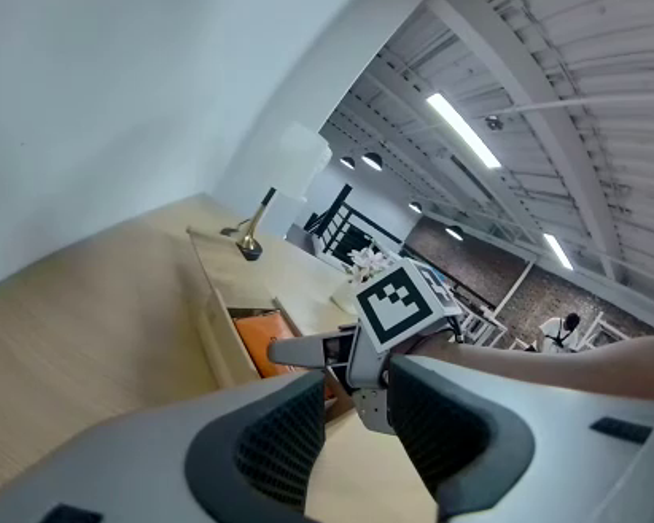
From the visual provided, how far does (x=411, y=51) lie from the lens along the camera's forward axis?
2.147m

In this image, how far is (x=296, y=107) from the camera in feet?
3.429

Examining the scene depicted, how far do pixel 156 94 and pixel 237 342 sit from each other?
39.9cm

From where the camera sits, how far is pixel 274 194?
0.630 meters

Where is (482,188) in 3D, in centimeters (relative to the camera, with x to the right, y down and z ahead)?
(296.0, -138.3, 387.8)

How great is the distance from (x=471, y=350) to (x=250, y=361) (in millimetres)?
231

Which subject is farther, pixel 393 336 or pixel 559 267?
pixel 559 267

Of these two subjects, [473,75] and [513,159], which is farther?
[513,159]

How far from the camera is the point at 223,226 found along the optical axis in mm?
734

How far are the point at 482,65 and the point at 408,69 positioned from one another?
1145 millimetres

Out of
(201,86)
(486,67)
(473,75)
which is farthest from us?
(473,75)

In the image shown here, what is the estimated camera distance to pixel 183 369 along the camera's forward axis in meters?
0.281

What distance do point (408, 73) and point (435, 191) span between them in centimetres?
259.8

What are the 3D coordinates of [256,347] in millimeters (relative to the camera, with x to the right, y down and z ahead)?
(-87, 107, 290)

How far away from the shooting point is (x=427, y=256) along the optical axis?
481.4 cm

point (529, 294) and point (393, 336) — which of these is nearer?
point (393, 336)

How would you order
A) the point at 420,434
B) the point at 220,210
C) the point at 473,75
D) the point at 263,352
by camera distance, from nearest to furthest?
1. the point at 420,434
2. the point at 263,352
3. the point at 220,210
4. the point at 473,75

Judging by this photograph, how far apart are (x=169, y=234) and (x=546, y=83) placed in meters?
2.755

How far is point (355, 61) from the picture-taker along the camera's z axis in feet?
3.232

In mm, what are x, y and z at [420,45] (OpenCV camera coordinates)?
(993, -2426, 1951)

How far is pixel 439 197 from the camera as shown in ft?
15.116

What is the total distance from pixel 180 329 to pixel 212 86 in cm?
50.4

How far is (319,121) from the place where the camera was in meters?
1.094
